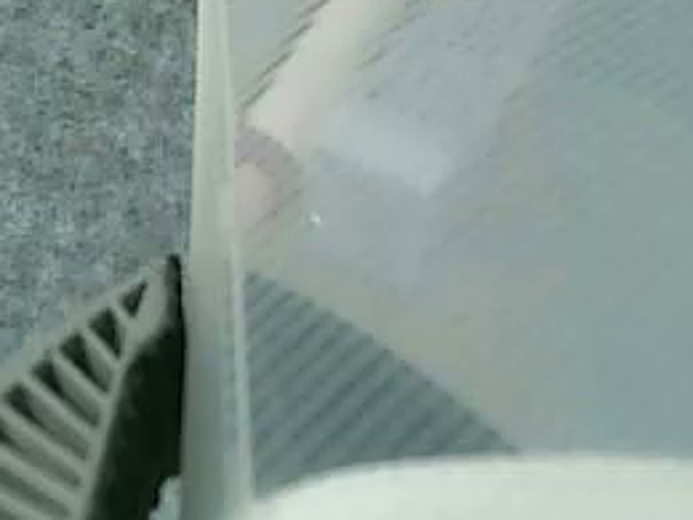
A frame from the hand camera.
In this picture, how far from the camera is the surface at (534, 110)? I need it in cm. 17.4 cm.
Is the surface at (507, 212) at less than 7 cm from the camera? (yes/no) No.
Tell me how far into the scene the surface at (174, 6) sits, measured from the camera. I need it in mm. 226 mm.
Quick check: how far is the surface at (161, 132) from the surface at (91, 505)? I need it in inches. 6.0 in.
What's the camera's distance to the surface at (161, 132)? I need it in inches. 9.0 in.
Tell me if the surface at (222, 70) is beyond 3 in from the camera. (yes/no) Yes.
